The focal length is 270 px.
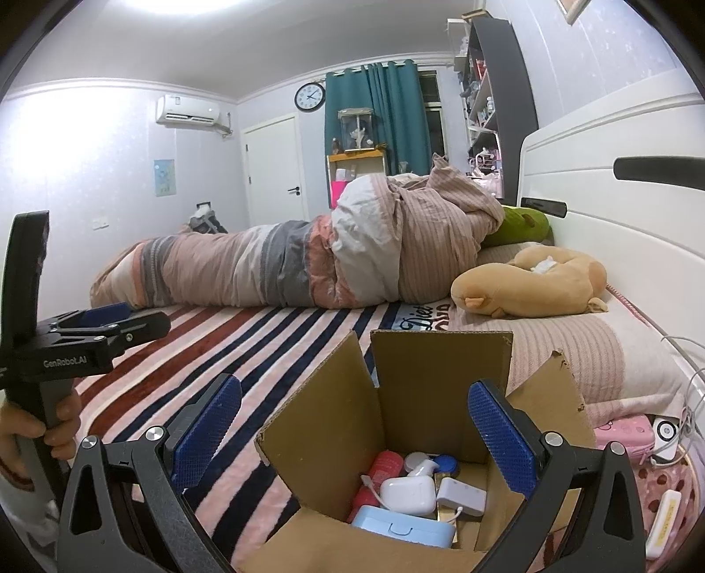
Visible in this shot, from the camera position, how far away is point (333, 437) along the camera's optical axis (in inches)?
8.26

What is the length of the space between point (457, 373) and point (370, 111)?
301.2 cm

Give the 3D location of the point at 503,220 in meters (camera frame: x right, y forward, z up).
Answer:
(0.450, 0.695, 0.241)

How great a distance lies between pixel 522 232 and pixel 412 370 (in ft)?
2.343

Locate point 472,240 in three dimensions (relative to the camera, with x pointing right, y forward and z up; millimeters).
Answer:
(293, 605, 146)

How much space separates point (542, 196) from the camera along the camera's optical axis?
86.9 cm

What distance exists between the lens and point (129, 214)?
5.968ft

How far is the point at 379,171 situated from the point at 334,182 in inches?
20.26

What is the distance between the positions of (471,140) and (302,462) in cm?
278.1

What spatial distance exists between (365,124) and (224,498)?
3116mm

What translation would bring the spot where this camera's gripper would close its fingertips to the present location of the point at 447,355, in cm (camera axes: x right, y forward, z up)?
(8.3, 9.7, -1.2)

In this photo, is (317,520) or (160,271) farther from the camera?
(160,271)

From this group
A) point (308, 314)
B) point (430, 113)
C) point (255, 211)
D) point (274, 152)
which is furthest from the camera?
point (255, 211)

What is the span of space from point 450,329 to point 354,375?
0.386 meters

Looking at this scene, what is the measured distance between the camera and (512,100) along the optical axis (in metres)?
0.989

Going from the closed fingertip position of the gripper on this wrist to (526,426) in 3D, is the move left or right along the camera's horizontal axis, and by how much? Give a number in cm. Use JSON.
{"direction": "right", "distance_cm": 5.6}

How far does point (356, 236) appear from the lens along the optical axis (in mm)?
644

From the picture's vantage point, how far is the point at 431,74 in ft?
7.216

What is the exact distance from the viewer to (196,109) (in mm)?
2146

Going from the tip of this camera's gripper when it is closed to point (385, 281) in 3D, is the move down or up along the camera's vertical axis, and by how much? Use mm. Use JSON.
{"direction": "up", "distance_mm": 85}

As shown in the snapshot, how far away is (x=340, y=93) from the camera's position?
2.492 m

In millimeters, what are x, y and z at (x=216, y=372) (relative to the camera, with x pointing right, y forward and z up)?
(-283, 499, -149)

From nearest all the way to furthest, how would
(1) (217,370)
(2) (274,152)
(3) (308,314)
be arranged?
(1) (217,370) < (3) (308,314) < (2) (274,152)

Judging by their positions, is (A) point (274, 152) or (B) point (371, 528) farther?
(A) point (274, 152)

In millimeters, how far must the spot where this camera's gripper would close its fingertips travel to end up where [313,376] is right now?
80

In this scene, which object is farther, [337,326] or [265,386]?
[337,326]

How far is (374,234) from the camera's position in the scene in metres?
0.625
